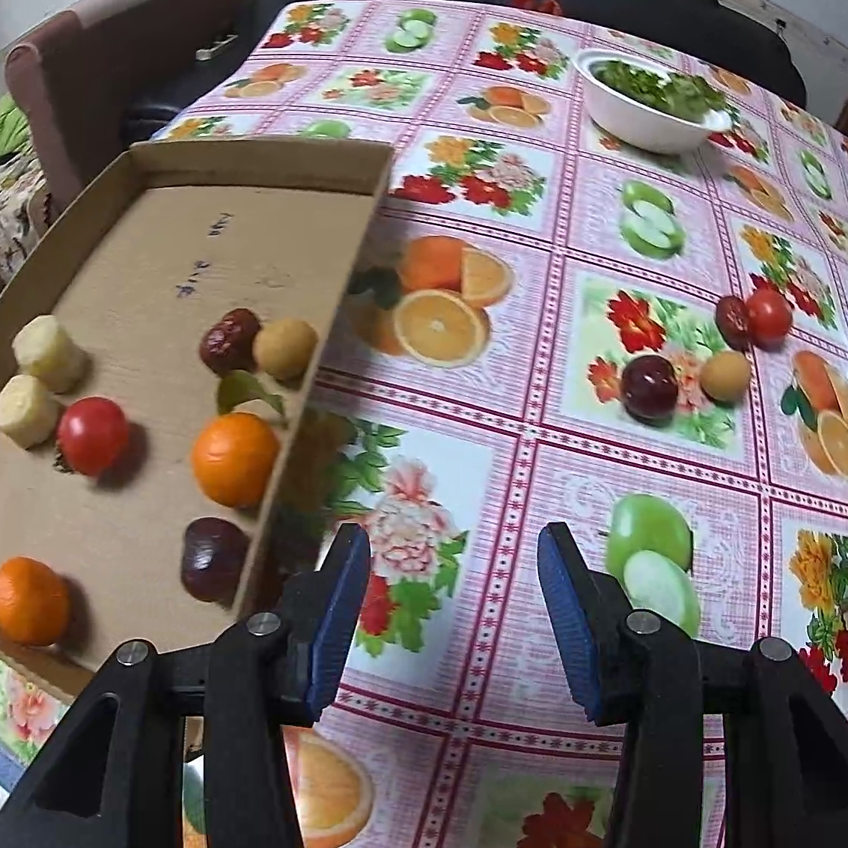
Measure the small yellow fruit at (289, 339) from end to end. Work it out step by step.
Actual size ≈ 2.6 cm
Endpoints: (267, 373), (302, 320)
Apparent size = √((302 − 267)² + (373 − 320)²) = 64 px
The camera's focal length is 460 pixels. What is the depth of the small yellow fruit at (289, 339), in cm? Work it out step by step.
Depth = focal length × actual size ÷ apparent size = 460 × 2.6 ÷ 64 = 18.7 cm
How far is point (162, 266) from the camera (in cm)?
21.7
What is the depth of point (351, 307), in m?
0.218
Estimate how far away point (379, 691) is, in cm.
13.8
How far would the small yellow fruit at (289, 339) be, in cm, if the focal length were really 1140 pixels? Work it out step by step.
Depth = focal length × actual size ÷ apparent size = 1140 × 2.6 ÷ 64 = 46.3 cm
